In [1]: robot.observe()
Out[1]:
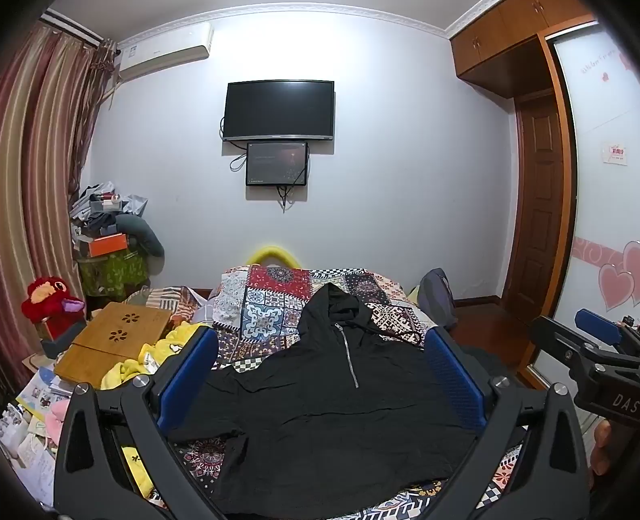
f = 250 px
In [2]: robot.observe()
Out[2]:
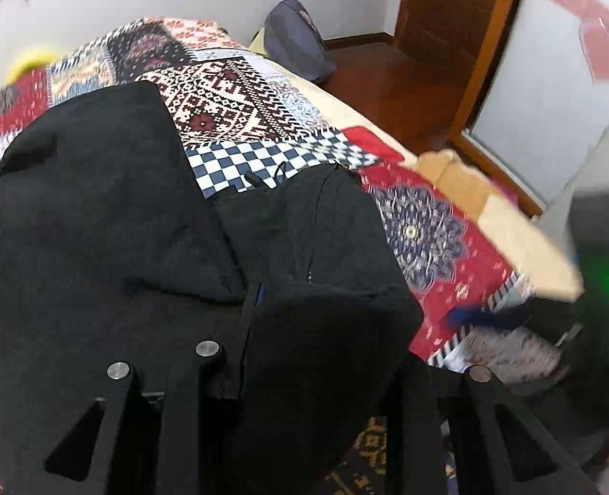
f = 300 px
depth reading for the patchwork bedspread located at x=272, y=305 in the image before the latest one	31.4 inches.
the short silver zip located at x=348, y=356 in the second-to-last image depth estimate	21.7 inches.
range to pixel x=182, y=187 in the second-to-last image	58.8 inches.
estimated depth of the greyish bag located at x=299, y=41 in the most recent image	43.5 inches.
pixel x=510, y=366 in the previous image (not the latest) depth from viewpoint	44.0 inches.
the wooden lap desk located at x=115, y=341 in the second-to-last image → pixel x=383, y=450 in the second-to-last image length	33.0 inches.
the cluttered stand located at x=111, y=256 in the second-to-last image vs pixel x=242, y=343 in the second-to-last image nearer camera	Pixel x=242, y=343 in the second-to-last image.
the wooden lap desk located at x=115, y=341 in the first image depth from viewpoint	23.0 inches.
